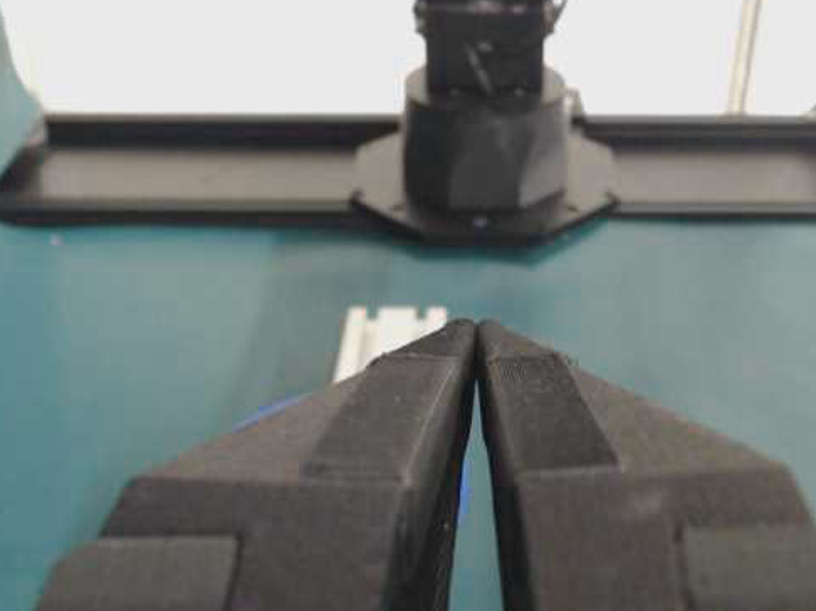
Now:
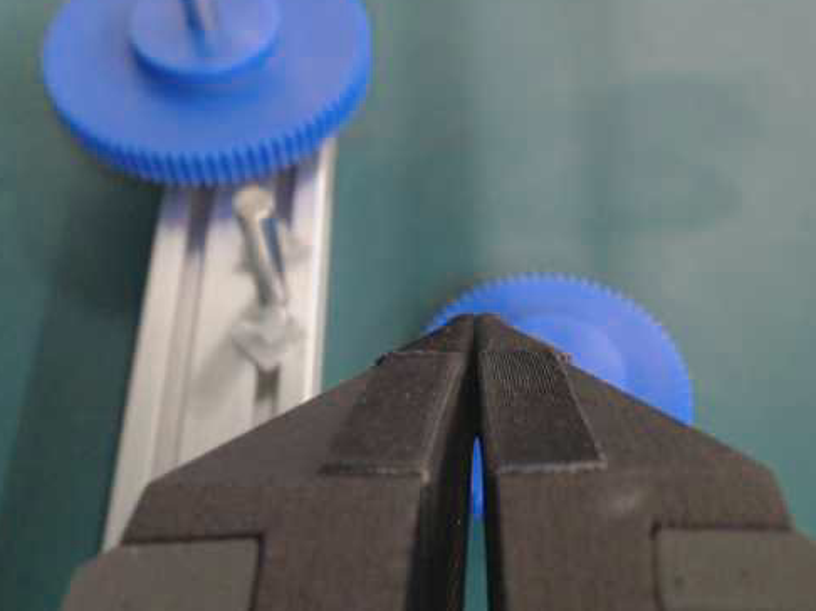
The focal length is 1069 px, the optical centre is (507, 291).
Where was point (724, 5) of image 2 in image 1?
[762, 440]
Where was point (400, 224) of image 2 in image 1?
out of view
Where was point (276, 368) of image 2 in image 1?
out of view
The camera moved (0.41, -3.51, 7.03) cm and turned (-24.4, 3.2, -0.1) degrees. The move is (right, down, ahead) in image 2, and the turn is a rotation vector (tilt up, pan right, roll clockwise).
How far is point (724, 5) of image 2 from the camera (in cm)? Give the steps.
Same point in image 1: (762, 440)
Lens distortion: small
Without the rotation = (762, 440) rotated by (24.4, -3.2, 0.1) degrees = (706, -24)
Disparity in y = -24 - 5 = -29 px
Pixels from centre = -24 - 291 = -315 px
Depth = (focal length * move down - pixels from centre * move ahead) / disparity = (1069 * (-3.51) - (-315) * 7.03) / (-29) = (-3752.19 - (-2214.45)) / (-29) = -1537.74 / (-29) = 53.0 cm
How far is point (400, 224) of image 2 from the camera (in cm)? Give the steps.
Same point in image 1: out of view, so can't triangulate
Estimated depth ≈ 44.0 cm
